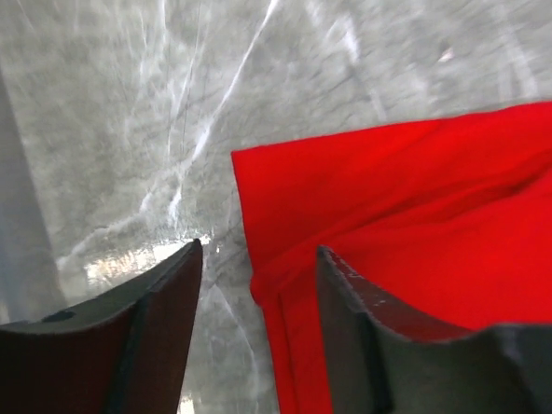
Which is farther away in this picture, the surface at [180, 285] or the surface at [266, 390]? -> the surface at [266, 390]
Which is farther away in this picture, the surface at [159, 378] or the surface at [114, 121]? -> the surface at [114, 121]
So how far is the surface at [114, 121] from the surface at [180, 285]? Measure in inches. -> about 5.0 inches
